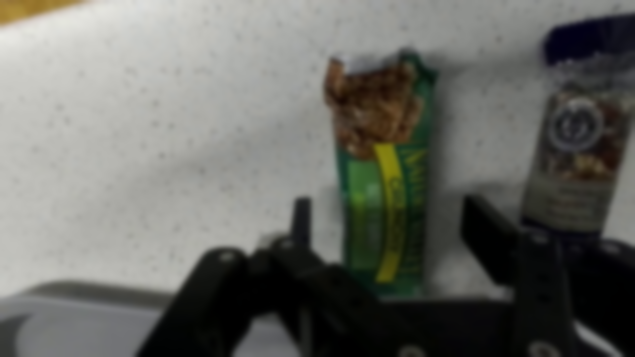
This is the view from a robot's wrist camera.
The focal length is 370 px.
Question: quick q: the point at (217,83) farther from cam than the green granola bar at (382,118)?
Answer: Yep

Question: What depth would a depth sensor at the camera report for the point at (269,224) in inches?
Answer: 7.6

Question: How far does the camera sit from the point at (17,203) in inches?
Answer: 7.7

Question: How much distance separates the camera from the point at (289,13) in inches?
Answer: 6.2

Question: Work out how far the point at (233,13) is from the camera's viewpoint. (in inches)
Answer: 6.2

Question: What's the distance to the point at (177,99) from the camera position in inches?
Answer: 6.8

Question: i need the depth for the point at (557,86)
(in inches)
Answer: 6.2

